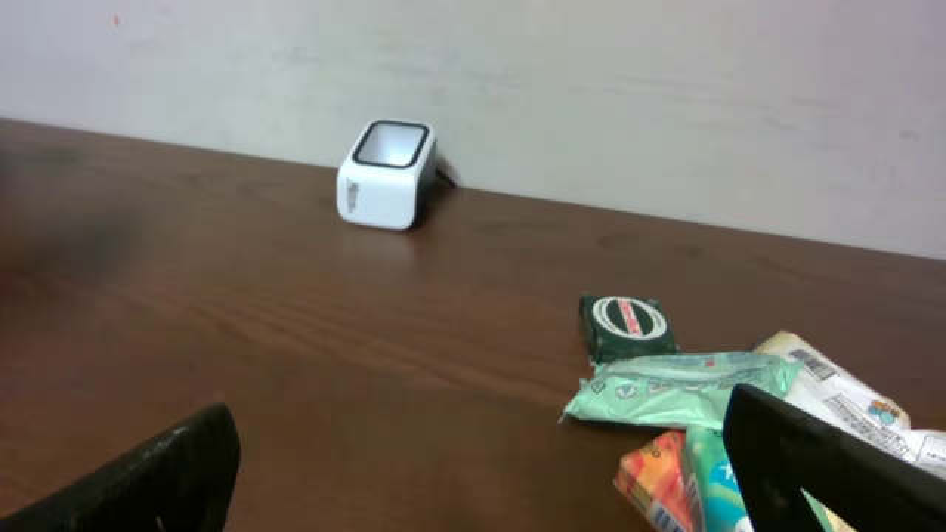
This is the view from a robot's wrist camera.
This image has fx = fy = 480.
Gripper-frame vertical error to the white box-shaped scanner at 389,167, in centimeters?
It's 4 centimeters down.
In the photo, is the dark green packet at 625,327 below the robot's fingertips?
No.
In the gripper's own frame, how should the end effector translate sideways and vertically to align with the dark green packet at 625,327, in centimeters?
Move the gripper 12 centimeters to the right and 12 centimeters down.
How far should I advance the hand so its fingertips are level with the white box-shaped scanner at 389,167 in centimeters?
That'd be 42 centimeters.
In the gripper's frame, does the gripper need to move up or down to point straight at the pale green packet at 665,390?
Shift down.
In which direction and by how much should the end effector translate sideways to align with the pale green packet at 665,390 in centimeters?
Roughly 11 centimeters to the right.
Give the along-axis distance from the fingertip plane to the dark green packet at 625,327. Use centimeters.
Estimated 23 centimeters.
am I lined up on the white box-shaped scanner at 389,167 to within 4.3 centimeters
no
